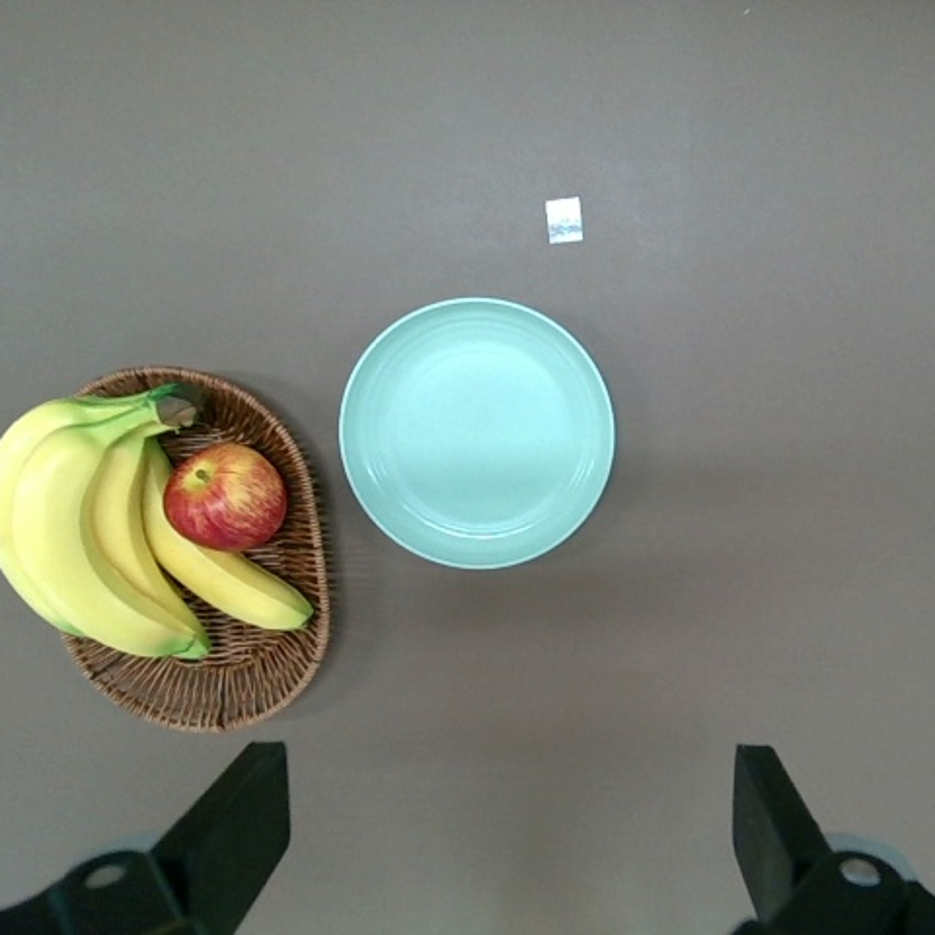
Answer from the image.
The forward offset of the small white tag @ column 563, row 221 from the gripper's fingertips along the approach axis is 0.395 m.
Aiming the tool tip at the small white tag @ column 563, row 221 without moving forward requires 0.011 m right and 0.211 m up.
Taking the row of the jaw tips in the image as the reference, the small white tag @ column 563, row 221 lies above it.
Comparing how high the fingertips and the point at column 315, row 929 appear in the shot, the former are higher.
